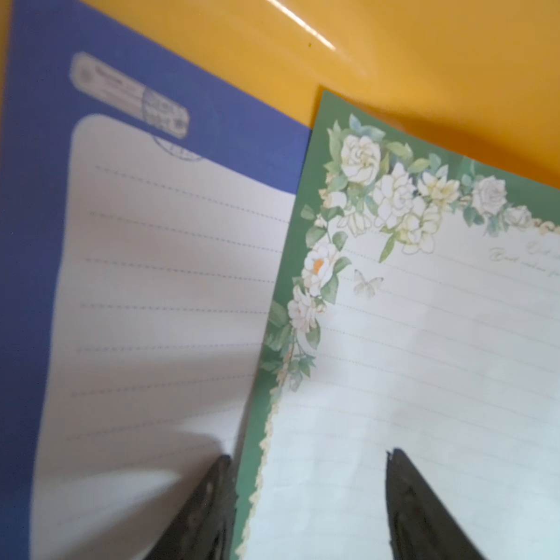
Depth aside, aligning with the box at (429, 62) needs a move of 37 mm right and 102 mm up.
Relative to where the gripper currently aims, the blue-bordered sheet at (31, 241) lies 50 mm left and 69 mm up.
The axial distance from the jaws to the box at (429, 62) is 56 mm.
